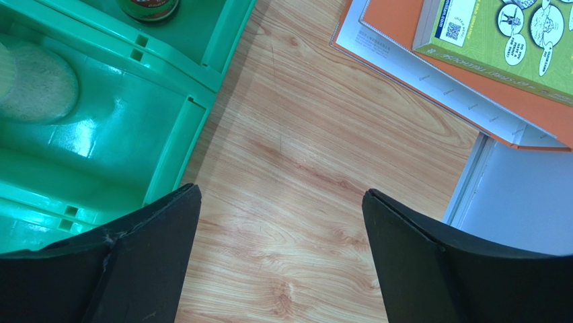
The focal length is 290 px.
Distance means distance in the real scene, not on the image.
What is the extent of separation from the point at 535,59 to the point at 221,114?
291 millimetres

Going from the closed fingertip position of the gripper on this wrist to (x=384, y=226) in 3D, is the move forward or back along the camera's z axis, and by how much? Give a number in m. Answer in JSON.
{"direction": "back", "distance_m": 0.032}

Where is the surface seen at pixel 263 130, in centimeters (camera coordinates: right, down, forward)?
(-2.0, -2.9, 29.5)

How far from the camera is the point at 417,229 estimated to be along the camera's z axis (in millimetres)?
89

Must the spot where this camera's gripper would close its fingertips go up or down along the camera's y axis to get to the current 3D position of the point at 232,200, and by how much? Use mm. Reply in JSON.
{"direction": "down", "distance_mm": 24}

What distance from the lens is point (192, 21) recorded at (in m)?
0.265

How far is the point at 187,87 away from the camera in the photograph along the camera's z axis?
220 mm

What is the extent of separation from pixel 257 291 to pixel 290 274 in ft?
0.126

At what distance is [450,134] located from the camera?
1.155 ft

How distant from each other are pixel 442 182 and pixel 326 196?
155 mm

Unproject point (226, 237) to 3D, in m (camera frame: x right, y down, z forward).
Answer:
(-0.057, 0.080, 0.296)

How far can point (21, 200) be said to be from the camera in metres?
0.182

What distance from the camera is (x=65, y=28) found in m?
0.179

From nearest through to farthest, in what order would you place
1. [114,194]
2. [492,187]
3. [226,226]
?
[114,194], [226,226], [492,187]

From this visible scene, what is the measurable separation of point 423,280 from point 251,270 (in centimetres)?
24.8

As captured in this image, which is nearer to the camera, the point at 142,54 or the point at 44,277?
the point at 44,277

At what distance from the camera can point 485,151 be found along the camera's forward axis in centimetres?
39.3

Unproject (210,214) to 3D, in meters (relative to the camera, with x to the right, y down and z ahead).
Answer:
(-0.073, 0.055, 0.290)

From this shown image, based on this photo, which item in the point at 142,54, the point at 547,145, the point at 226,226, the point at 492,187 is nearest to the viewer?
the point at 142,54

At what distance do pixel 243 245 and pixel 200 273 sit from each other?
0.166ft

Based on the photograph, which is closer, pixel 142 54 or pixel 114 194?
pixel 142 54

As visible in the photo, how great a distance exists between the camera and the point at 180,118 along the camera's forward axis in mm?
234

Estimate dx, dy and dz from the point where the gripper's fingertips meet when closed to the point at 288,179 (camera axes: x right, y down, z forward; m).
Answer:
(0.006, 0.004, 0.157)

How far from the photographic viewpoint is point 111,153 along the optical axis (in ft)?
0.856

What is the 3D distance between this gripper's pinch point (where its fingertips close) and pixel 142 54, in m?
0.134

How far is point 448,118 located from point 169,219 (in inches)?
13.77

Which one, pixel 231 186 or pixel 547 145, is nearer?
pixel 231 186
